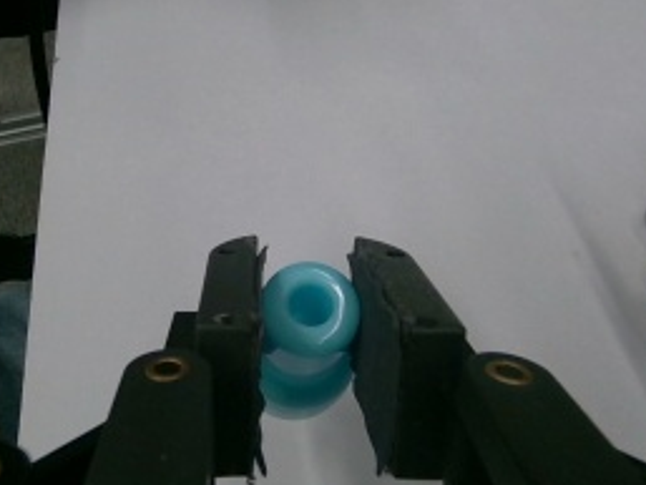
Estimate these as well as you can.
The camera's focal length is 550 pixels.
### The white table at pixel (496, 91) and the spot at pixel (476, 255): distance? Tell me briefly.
Roughly 0.073 metres.

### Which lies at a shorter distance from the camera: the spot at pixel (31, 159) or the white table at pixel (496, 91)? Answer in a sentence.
The white table at pixel (496, 91) is the nearer one.

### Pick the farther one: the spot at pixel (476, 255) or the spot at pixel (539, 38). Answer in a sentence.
The spot at pixel (539, 38) sits farther back.

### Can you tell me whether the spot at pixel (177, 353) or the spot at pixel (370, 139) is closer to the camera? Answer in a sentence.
The nearer one is the spot at pixel (177, 353).

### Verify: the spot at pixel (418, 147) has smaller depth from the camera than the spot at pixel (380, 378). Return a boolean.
False

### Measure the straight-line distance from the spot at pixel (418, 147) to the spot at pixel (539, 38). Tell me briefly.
Around 0.074 metres, point to point.

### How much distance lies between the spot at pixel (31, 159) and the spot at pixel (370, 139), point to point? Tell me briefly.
Estimated: 1.073 metres.

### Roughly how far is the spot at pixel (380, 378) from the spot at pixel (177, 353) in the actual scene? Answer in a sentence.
It comes to 0.032 metres.

